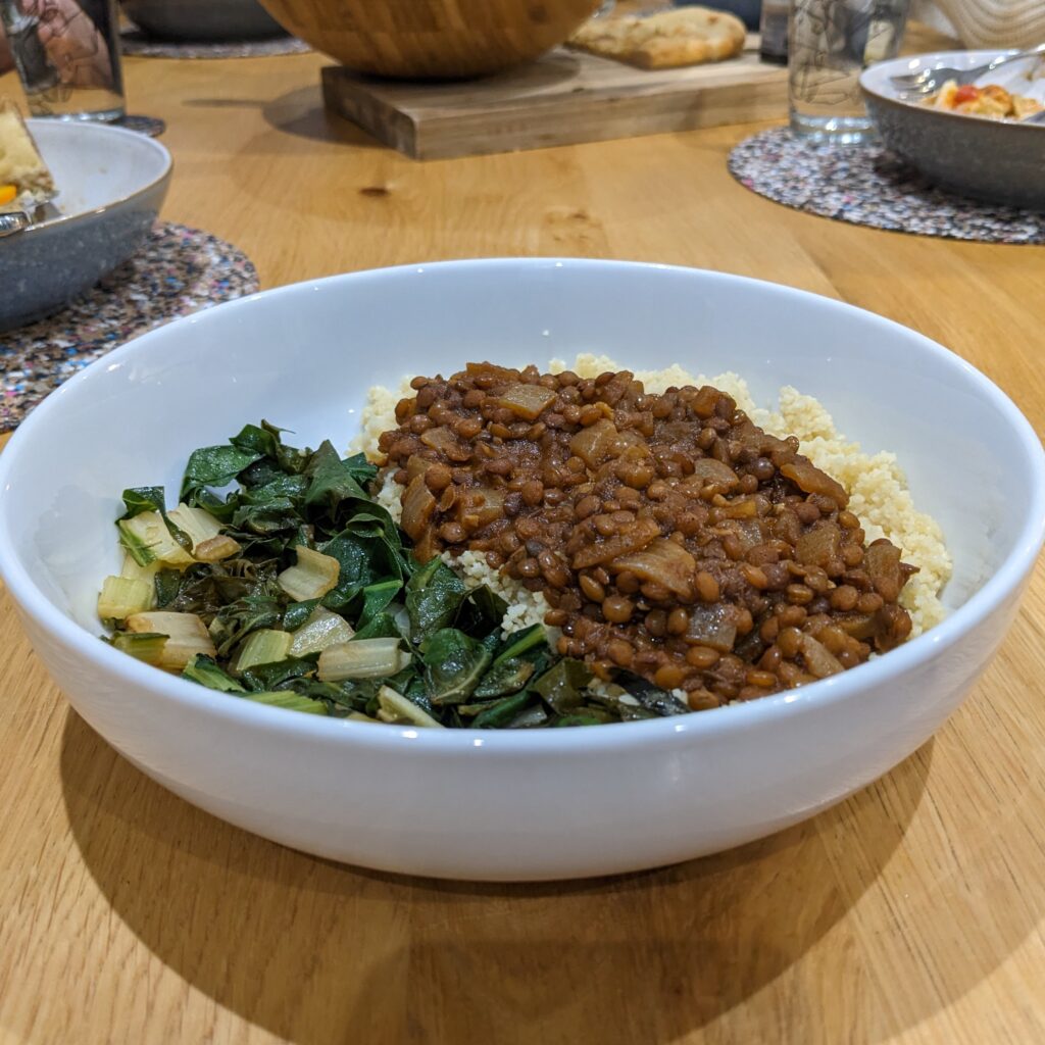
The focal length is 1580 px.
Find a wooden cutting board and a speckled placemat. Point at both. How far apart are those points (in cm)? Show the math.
Wooden cutting board: at (555, 102), depth ≈ 125.7 cm
Speckled placemat: at (208, 48), depth ≈ 170.6 cm
Difference in the image plane ≈ 40.6 cm
Depth difference = 170.6 - 125.7 = 44.9 cm
Total distance = √(difference in the image plane² + depth difference²) = √(40.6² + 44.9²) = 60.5 cm
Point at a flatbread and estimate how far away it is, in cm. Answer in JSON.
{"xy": [662, 39], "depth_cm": 134.5}
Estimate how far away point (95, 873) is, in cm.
62.9
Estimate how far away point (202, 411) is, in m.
0.778
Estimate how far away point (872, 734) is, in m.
0.578
